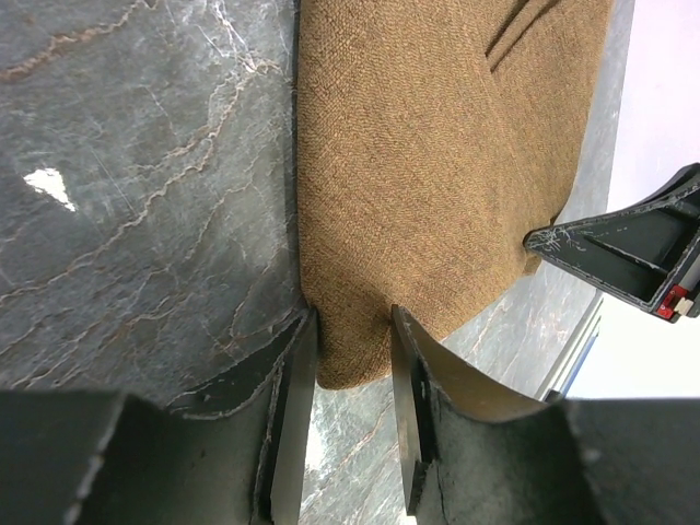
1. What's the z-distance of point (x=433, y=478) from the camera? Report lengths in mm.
Its depth is about 71 mm.
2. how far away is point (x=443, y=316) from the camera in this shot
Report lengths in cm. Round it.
Roughly 19 cm.
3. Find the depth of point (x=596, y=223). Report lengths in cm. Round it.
Estimated at 26 cm.
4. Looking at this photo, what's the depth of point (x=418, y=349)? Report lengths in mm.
103 mm.
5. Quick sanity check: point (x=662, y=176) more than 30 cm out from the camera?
yes
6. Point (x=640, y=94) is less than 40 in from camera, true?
yes
